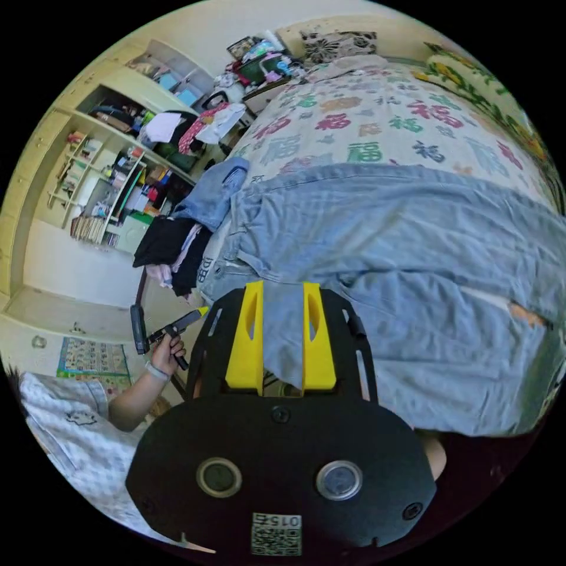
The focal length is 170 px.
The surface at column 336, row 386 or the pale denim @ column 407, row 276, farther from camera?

pale denim @ column 407, row 276

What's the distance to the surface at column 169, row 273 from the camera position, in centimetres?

46.1

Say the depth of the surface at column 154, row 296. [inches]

73.2

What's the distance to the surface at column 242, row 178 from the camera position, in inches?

19.4

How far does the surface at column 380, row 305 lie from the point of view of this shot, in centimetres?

24.0

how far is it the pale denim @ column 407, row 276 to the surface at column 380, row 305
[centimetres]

6.4

